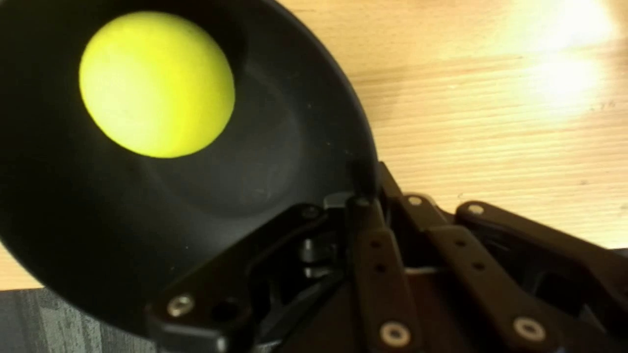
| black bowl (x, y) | 265,142 |
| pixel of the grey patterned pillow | Not in this picture. |
